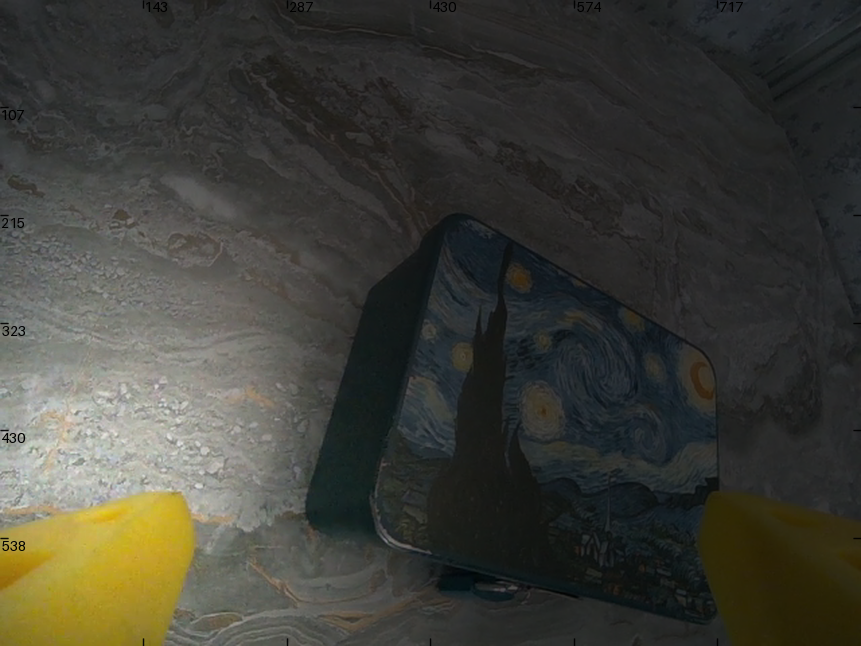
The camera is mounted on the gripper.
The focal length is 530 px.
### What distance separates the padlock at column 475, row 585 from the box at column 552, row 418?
About 0.081 metres.

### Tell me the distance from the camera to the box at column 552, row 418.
About 0.207 metres.

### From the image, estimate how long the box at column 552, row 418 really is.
About 0.182 metres.

